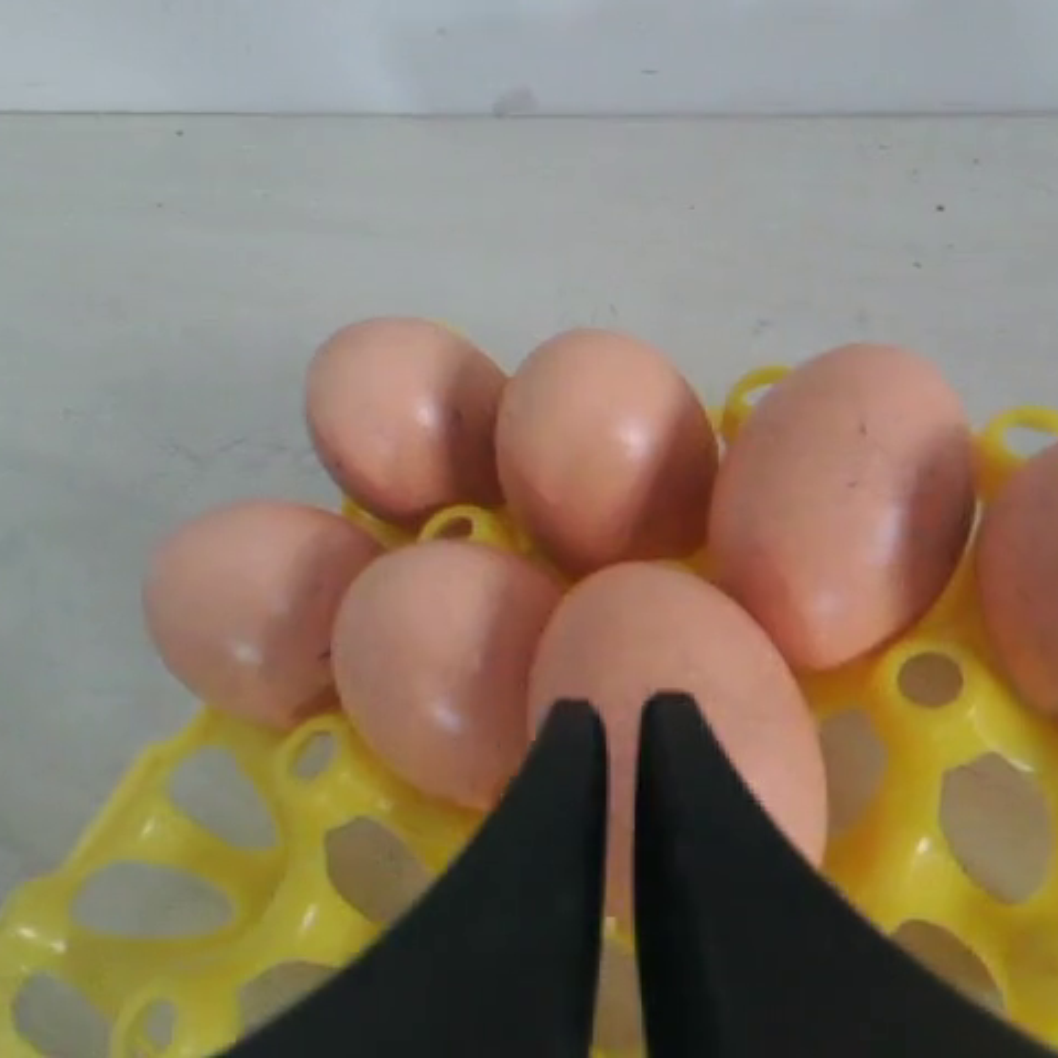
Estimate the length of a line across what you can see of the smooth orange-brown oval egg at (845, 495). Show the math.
Actual span ≈ 4.3 cm
Edge pixels: (760, 400), (936, 597)
Span in pixels = sqrt((936 - 760)^2 + (597 - 400)^2) = 264 px
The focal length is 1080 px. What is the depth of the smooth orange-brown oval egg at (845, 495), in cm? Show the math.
Distance from the camera = focal length * actual span / span in pixels = 1080 * 4.3 / 264 = 17.6 cm
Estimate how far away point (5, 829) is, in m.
0.276
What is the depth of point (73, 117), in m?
0.502
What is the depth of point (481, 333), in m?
0.321
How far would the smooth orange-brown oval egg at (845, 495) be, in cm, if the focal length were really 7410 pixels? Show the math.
Distance from the camera = focal length * actual span / span in pixels = 7410 * 4.3 / 264 = 120.7 cm
